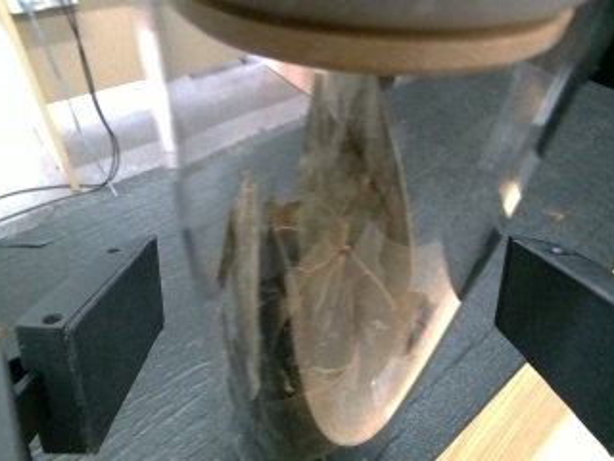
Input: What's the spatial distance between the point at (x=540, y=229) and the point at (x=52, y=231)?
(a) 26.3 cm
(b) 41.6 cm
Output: (a) 26.3 cm
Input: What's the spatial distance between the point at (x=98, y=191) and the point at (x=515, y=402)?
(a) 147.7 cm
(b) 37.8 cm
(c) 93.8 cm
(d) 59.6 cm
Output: (a) 147.7 cm
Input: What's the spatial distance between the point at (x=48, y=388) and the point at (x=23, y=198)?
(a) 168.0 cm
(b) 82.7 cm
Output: (a) 168.0 cm
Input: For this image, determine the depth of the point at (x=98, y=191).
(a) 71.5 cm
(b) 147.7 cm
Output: (b) 147.7 cm
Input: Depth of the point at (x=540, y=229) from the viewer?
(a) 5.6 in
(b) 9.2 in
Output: (b) 9.2 in
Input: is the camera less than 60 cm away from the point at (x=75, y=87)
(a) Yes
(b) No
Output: (b) No
